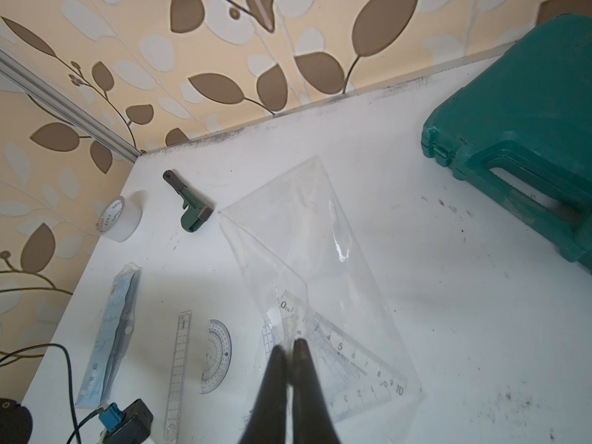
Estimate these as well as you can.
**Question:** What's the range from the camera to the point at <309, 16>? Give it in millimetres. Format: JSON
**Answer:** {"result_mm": 385}

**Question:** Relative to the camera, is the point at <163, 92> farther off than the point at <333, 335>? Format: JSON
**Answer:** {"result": true}

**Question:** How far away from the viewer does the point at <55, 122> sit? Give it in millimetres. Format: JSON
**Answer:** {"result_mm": 602}

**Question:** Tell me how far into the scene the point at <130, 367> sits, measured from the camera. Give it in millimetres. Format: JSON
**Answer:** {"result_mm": 417}

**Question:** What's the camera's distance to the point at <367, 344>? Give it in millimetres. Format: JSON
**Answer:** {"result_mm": 273}

